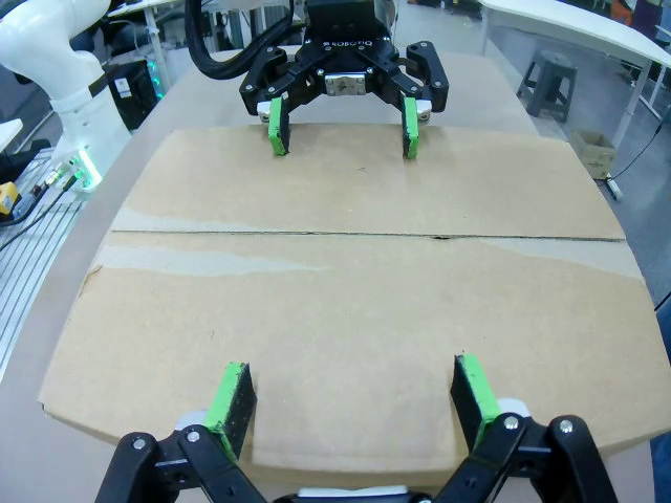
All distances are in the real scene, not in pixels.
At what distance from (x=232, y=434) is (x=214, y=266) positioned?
9.9 cm

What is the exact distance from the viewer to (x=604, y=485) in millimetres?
66

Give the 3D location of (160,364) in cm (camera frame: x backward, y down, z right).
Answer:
(-15.3, 4.4, -7.4)

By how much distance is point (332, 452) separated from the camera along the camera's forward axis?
124 mm

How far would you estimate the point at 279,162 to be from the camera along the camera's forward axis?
25.0 centimetres

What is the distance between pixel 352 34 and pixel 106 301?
10.50 inches

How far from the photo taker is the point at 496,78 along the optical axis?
0.521 metres

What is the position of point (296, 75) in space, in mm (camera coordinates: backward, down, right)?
(-266, -142, -25)

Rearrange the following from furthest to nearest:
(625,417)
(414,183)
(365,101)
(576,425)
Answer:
(365,101), (414,183), (625,417), (576,425)

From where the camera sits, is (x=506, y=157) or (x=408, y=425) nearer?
(x=408, y=425)

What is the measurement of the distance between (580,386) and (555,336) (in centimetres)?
2.6

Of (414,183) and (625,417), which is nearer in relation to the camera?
(625,417)

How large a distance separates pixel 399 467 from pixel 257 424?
54mm

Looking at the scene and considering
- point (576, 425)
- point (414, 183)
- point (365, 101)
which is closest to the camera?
point (576, 425)

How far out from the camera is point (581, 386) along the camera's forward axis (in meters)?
0.134

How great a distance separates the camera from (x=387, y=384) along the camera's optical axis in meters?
0.141

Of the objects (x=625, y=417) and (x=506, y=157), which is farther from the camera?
(x=506, y=157)

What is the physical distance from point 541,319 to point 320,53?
9.92 inches

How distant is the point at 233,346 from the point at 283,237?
0.066 meters

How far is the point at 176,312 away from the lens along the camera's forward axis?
17.0 centimetres

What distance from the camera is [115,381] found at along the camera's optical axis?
0.487 feet

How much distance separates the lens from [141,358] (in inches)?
6.10

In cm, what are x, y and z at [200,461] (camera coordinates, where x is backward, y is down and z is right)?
(-8.3, 4.9, -3.2)
